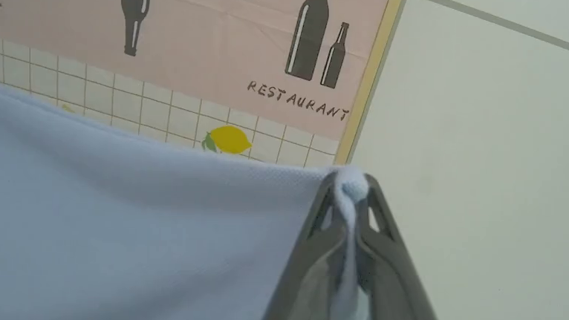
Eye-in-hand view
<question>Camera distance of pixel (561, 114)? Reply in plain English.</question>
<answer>From the viewpoint of this photo, pixel (561, 114) is 70.0 cm away.</answer>
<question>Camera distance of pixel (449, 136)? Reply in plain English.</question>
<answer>From the viewpoint of this photo, pixel (449, 136) is 75.9 cm away.</answer>
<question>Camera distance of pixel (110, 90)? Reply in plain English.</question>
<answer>From the viewpoint of this photo, pixel (110, 90) is 66.0 cm away.</answer>
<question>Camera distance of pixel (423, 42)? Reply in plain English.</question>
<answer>From the viewpoint of this photo, pixel (423, 42) is 69.7 cm away.</answer>
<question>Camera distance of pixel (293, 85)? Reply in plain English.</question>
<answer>From the viewpoint of this photo, pixel (293, 85) is 60.4 cm away.</answer>
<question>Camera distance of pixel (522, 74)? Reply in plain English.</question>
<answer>From the viewpoint of this photo, pixel (522, 74) is 68.5 cm away.</answer>
